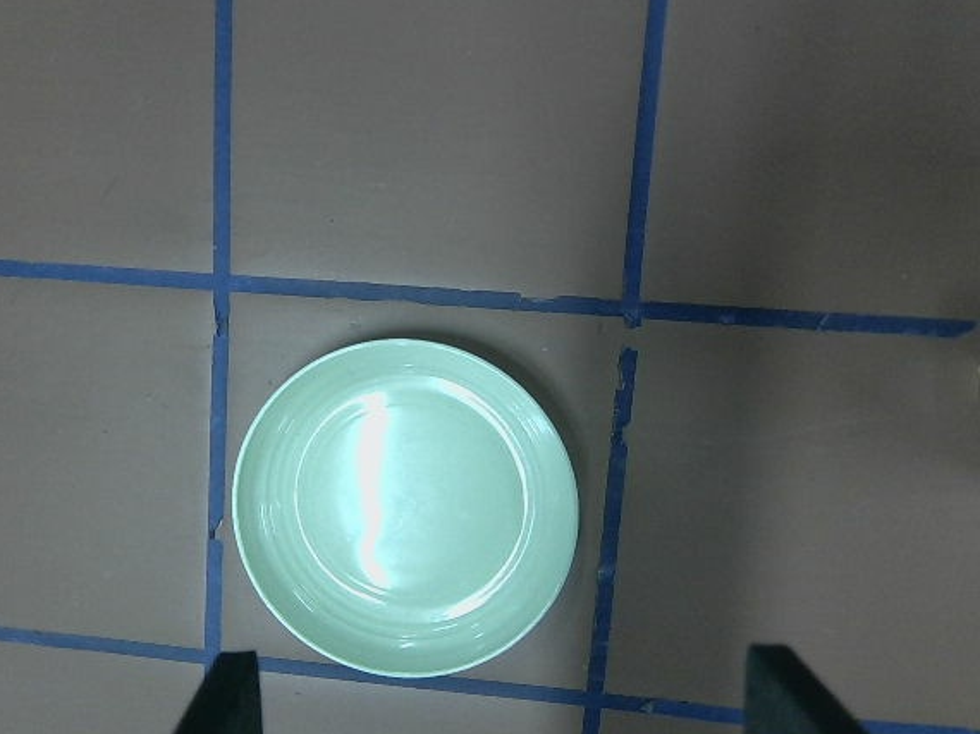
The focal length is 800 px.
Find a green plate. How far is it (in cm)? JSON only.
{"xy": [404, 506], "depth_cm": 48.3}
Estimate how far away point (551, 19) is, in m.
0.439
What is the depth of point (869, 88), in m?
0.428
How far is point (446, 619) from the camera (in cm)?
48.7
